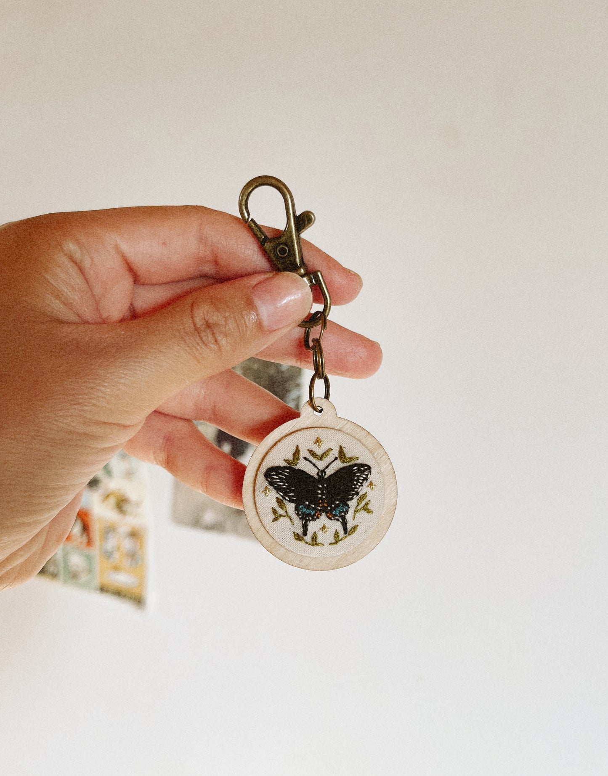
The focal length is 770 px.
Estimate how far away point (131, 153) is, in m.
0.27
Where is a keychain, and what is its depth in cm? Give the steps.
Position in the image: (316, 448)
Edges: (276, 178), (331, 566)
Apparent size = √((331 - 276)² + (566 - 178)²) = 392 px
Physical size ≈ 11.1 cm
Depth = focal length · physical size / apparent size = 770 · 11.1 / 392 = 21.8 cm
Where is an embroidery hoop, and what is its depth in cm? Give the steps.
Position in the image: (321, 424)
Edges: (313, 570), (327, 400)
Apparent size = √((327 - 313)² + (570 - 400)²) = 171 px
Physical size ≈ 4.8 cm
Depth = focal length · physical size / apparent size = 770 · 4.8 / 171 = 21.6 cm
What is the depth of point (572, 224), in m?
0.23
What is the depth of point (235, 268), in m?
0.24
